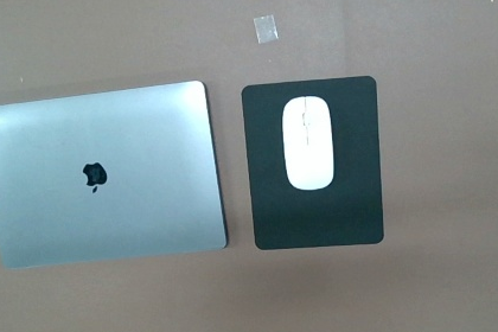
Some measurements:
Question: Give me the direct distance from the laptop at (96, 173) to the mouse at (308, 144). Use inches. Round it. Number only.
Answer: 11

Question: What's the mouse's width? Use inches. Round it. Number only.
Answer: 2

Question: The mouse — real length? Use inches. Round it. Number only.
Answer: 5

